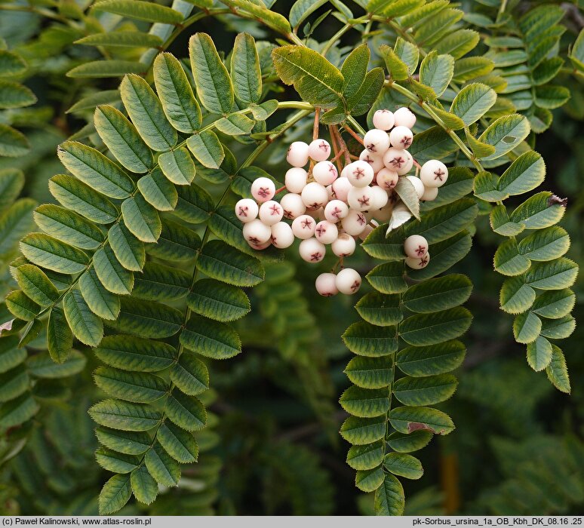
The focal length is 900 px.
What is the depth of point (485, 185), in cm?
28.6
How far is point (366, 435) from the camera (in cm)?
28.7
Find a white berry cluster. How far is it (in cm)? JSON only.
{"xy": [341, 198], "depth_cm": 28.1}
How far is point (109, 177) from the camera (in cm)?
28.6
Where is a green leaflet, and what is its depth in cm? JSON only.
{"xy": [210, 75], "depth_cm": 29.1}
